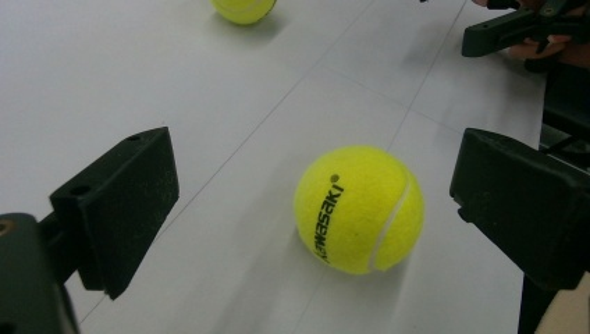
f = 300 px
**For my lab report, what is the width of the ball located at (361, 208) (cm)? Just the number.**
6.3

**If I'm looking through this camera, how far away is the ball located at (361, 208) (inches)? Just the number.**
5.2

